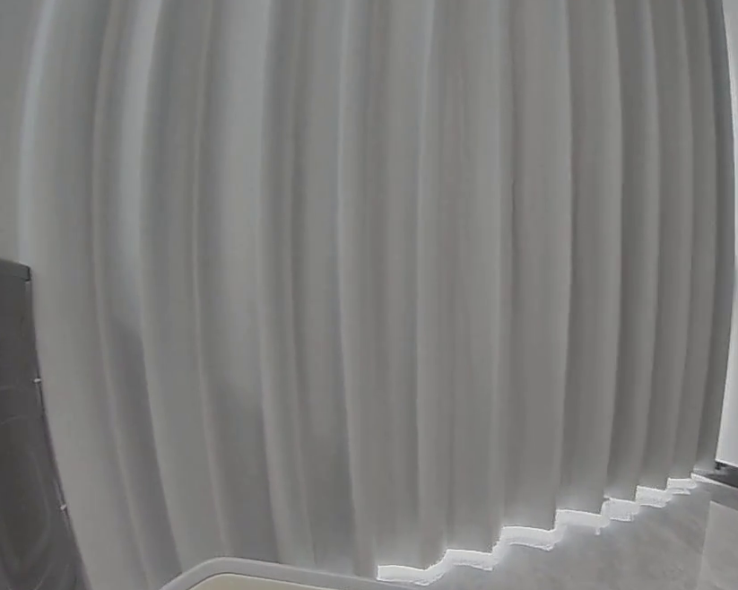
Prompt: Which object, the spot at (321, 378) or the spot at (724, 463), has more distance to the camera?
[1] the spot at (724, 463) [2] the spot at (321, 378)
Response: 1

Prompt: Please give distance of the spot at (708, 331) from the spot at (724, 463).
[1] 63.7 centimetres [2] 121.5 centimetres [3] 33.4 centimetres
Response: 1

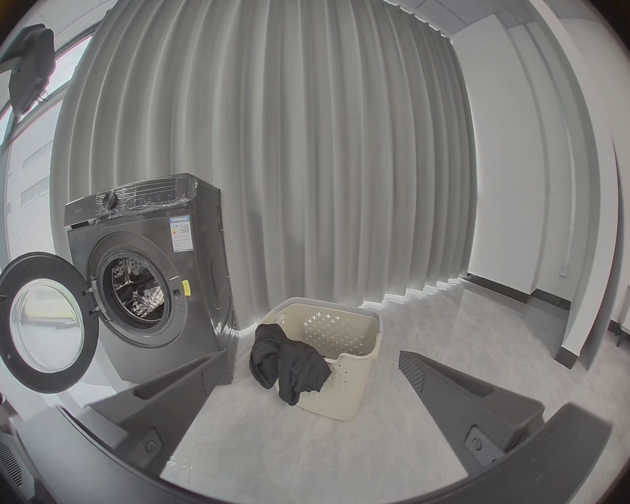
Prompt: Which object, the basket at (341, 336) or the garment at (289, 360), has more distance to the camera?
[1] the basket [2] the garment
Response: 1

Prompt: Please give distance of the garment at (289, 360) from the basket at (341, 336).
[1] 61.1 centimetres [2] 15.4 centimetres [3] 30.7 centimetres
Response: 3

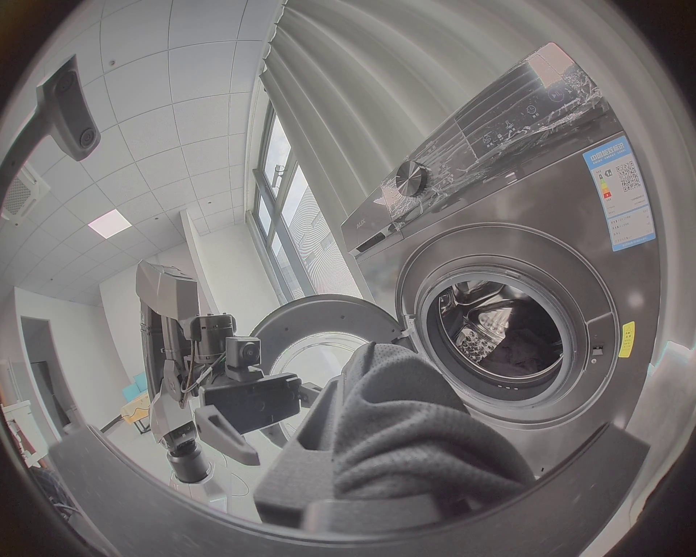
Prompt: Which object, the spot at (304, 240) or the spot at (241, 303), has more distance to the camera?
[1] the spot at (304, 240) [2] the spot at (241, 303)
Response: 2

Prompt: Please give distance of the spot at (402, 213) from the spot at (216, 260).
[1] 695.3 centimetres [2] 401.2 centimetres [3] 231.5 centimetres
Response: 2

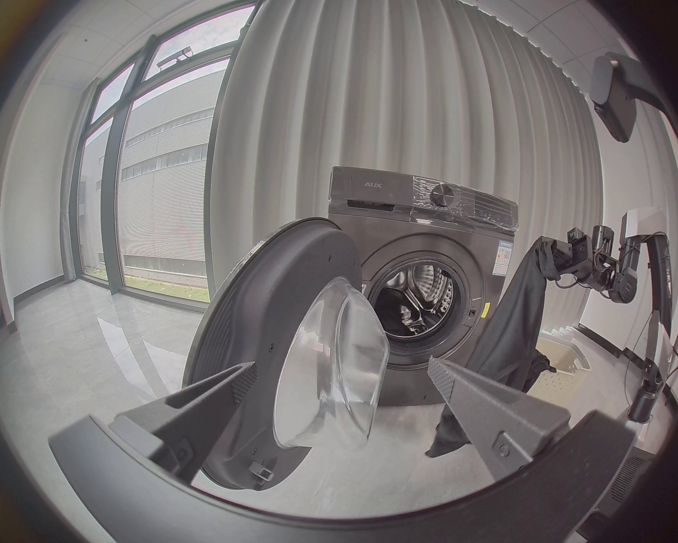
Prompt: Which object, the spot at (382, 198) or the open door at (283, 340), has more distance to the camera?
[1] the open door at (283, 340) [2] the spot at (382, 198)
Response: 2

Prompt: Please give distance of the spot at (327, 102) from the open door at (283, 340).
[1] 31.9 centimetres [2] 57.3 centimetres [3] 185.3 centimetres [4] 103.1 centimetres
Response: 4

